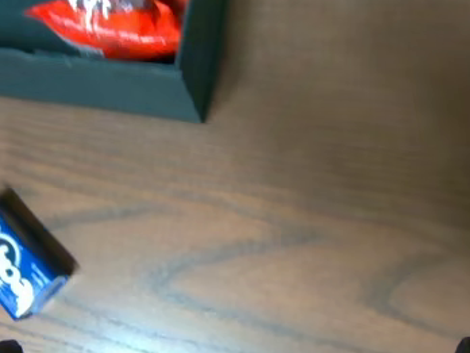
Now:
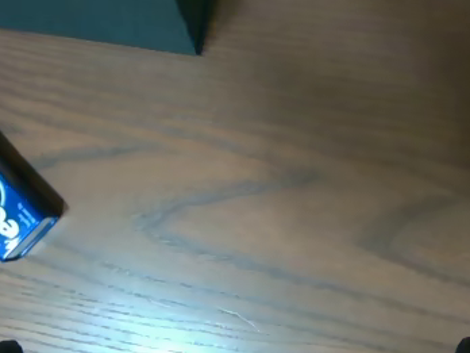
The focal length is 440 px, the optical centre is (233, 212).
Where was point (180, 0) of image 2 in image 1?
[188, 82]
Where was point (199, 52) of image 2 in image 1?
[203, 120]
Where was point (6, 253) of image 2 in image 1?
[18, 311]
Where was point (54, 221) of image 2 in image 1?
[65, 279]
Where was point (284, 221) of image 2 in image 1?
[285, 278]
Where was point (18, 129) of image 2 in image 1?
[33, 191]
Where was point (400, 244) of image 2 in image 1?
[397, 300]
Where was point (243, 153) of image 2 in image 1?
[246, 214]
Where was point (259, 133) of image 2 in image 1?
[261, 195]
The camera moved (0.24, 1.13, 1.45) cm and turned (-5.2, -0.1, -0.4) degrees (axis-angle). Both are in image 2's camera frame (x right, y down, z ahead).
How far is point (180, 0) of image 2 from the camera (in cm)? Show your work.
Same point in image 1: (188, 82)
Lens distortion: small
Corrected for the turn = (188, 82) rotated by (5.2, 0.1, 0.4) degrees = (188, 37)
Parallax in y = 37 − 0 = 37 px
Pixels from centre = 37 − 212 = -175 px
Depth = (focal length × move down − pixels from centre × move ahead) ÷ parallax = (440 × 1.13 − (-175) × 1.45) ÷ 37 = (497.2 − (-253.75)) ÷ 37 = 750.95 ÷ 37 = 20.3 cm
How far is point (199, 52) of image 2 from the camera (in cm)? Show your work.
Same point in image 1: (203, 120)
Lens distortion: small
Corrected for the turn = (203, 120) rotated by (5.2, 0.1, 0.4) degrees = (204, 77)
Parallax in y = 77 − 52 = 25 px
Pixels from centre = 77 − 212 = -135 px
Depth = (focal length × move down − pixels from centre × move ahead) ÷ parallax = (440 × 1.13 − (-135) × 1.45) ÷ 25 = (497.2 − (-195.75)) ÷ 25 = 692.95 ÷ 25 = 27.7 cm
